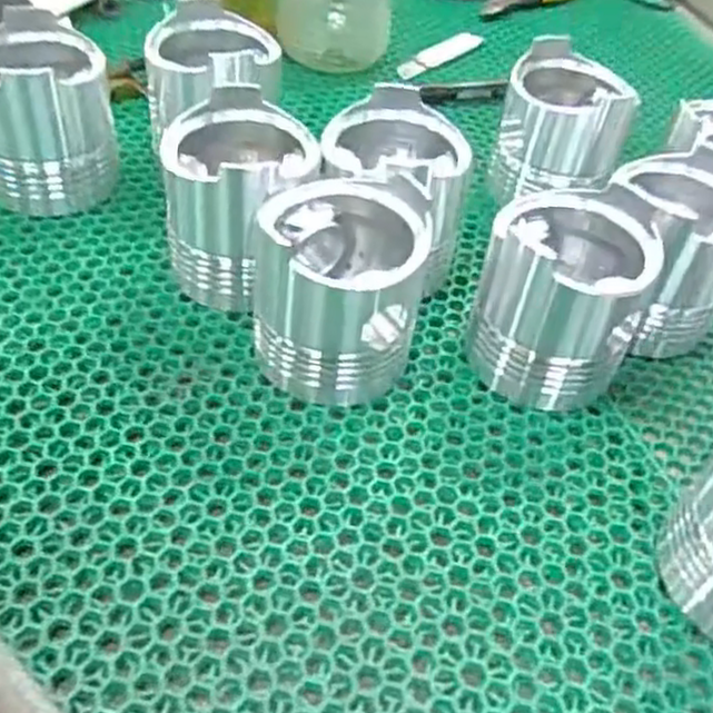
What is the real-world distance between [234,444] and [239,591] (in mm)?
79

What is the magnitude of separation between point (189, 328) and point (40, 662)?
7.59 inches

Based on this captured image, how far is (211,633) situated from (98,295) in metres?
0.217

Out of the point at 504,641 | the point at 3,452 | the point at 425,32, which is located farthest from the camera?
the point at 425,32

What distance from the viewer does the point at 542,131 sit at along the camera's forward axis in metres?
0.537

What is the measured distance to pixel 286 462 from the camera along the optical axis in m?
0.396

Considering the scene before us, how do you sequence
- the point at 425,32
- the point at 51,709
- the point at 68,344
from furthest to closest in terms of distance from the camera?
1. the point at 425,32
2. the point at 68,344
3. the point at 51,709

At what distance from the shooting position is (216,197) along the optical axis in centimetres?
43.4

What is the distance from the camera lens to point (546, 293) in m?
0.411

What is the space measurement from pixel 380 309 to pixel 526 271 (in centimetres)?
7.5

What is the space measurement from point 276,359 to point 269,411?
0.031m

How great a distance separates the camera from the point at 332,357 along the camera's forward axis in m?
0.429

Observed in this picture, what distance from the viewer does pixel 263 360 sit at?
436mm

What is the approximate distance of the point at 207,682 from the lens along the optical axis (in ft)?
1.047

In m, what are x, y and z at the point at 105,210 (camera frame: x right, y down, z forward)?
(-0.159, -0.092, 0.517)

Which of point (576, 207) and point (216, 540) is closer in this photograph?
point (216, 540)

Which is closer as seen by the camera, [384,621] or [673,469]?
[384,621]

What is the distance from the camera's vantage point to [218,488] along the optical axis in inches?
15.07

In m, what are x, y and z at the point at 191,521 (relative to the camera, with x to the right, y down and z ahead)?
(-0.074, 0.074, 0.369)

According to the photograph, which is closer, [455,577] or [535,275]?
[455,577]

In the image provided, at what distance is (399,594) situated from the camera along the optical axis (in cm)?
35.2

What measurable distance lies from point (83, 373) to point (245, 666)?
18.1 cm

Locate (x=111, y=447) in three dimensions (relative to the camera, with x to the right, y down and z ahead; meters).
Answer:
(-0.117, 0.044, 0.393)
